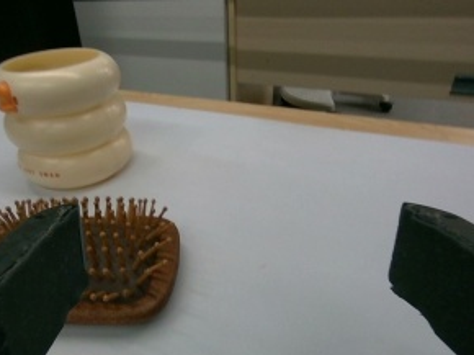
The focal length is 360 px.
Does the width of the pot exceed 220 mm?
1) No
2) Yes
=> 1
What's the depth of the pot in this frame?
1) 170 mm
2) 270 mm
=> 2
